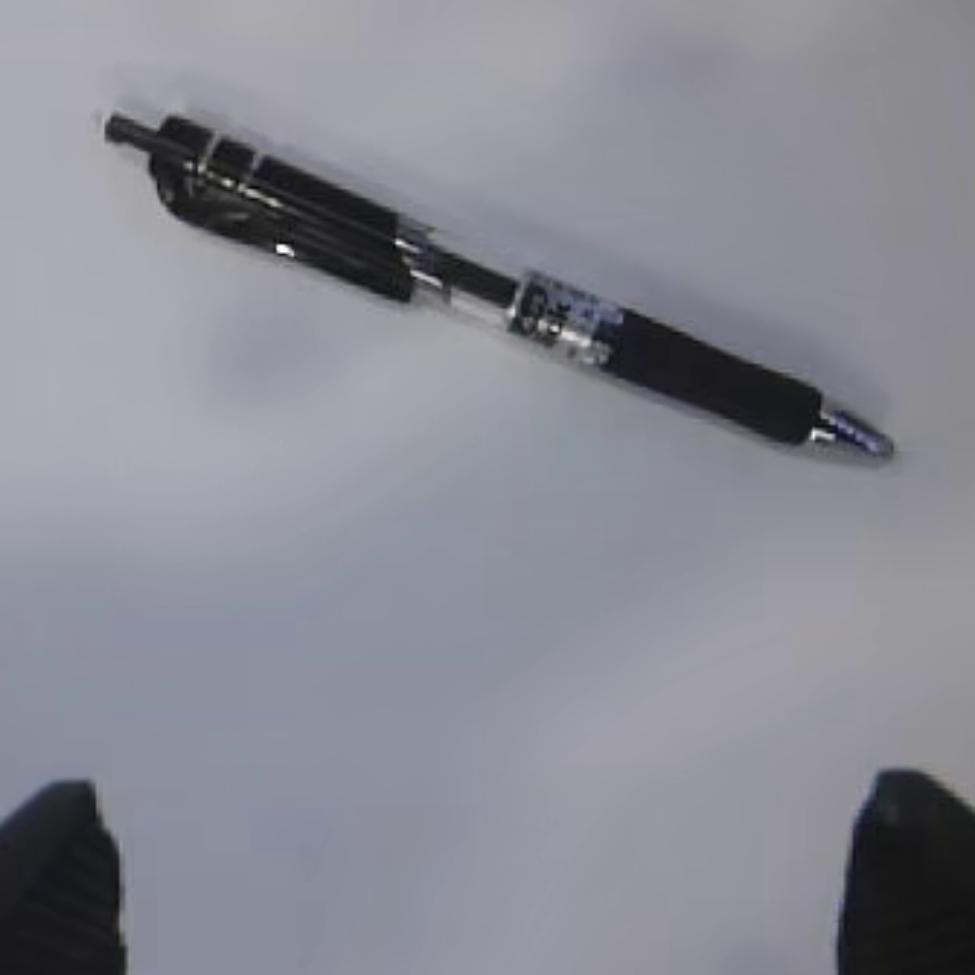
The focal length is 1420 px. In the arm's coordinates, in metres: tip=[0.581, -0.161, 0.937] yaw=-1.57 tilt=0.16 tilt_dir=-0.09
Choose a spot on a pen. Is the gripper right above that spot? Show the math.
Pen: pixel (499, 304)
Where the gripper would land: (449, 447)
Gap right in the picture ~ 0.009 m
Gap up in the picture ~ 0.027 m
Picture right, in the arm's axes = (cos(yaw), sin(yaw)) = (cos(-1.57), sin(-1.57)) = (0.001, -1.000)
Picture up, in the arm's axes = (-sin(yaw), cos(yaw)) = (1.000, 0.001)
Move = gap right * picture right + gap up * picture up = 0.009 * (0.001, -1.000) + 0.027 * (1.000, 0.001) = (0.027, -0.009) m
Goal = tip + move = (0.581, -0.161) + (0.027, -0.009) = (0.608, -0.170) m
Distance to move = sqrt(0.027**2 + (-0.009)**2) = 0.028 m
Lined up (within 0.02 m)? 0.028 >= 0.02, so no
